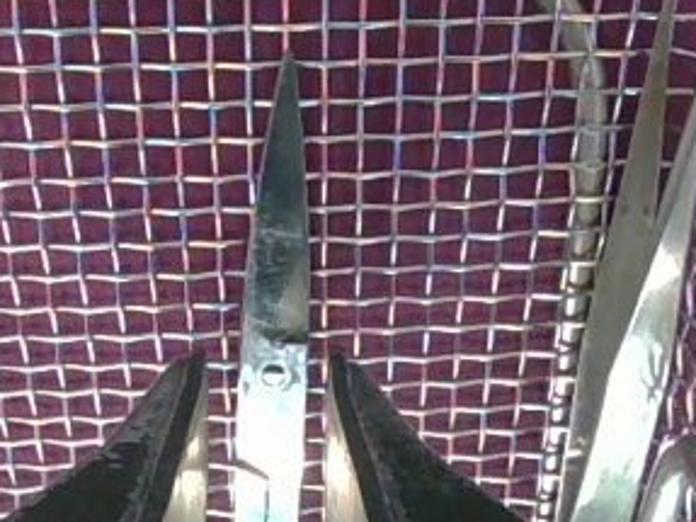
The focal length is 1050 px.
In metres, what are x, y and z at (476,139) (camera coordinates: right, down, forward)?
(0.018, -0.017, 0.147)

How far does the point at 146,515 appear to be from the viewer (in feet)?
0.292

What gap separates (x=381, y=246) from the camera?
0.154 metres

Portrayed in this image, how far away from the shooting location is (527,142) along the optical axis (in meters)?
0.148

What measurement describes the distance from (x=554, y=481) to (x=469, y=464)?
0.57 inches

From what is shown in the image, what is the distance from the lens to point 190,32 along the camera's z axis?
0.137 metres

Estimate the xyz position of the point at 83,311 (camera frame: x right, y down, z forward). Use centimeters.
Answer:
(-4.0, 0.8, 15.5)

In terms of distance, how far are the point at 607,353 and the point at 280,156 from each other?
0.191 ft

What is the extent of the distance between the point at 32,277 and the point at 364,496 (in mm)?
76

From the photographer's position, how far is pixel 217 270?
6.02 inches

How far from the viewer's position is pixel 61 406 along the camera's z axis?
164mm

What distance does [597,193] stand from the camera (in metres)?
0.153

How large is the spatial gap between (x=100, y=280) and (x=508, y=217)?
60mm

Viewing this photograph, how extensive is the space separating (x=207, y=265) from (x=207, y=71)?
0.097 ft

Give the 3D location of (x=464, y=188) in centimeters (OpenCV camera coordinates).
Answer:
(1.6, -1.0, 15.0)

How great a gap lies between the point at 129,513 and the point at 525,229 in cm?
8.2

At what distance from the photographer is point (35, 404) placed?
0.162 metres

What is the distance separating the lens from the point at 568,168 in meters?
0.150
